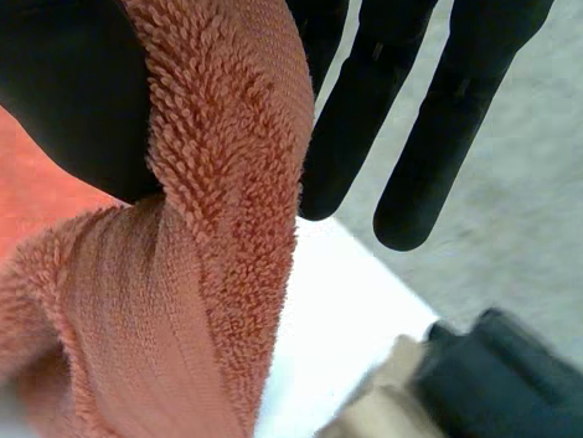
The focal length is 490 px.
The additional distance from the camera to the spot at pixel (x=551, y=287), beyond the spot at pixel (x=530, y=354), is 0.375m.
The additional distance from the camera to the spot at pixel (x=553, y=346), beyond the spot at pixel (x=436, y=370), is 0.399m.
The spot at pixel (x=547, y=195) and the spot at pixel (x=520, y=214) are 0.038m apart.
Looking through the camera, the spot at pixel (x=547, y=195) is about 0.626m away.
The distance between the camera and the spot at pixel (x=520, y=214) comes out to 0.645m.
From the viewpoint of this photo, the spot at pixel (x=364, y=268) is 0.668m away.
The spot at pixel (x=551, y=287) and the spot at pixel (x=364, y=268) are 0.240m apart.
